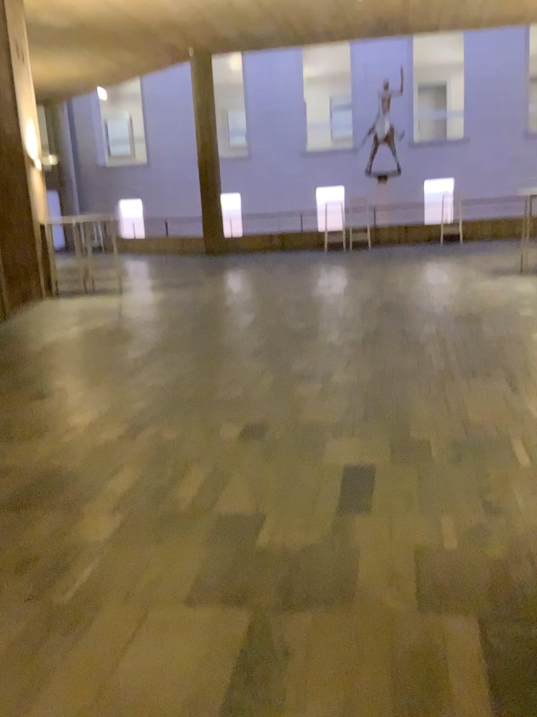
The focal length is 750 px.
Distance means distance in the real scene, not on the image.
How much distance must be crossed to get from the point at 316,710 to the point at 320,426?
2469 mm

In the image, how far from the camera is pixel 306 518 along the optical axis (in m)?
3.14

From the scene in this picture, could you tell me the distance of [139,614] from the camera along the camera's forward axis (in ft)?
8.16

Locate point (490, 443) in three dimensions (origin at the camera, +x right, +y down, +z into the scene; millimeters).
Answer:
(1148, 443, 3887)

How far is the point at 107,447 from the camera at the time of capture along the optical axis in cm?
420

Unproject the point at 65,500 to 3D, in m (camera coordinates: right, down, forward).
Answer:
(-0.94, 0.66, 3.50)

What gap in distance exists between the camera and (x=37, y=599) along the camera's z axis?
8.58ft

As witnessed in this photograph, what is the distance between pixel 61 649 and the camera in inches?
90.8

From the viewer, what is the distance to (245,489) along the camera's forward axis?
11.4 ft

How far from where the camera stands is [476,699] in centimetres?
196

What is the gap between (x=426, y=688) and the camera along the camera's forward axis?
6.61 ft

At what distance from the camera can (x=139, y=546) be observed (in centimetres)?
298

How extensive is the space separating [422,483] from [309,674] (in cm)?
149

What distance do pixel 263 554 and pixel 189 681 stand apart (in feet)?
2.60

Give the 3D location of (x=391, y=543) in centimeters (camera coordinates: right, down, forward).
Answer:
(47, 71, 287)
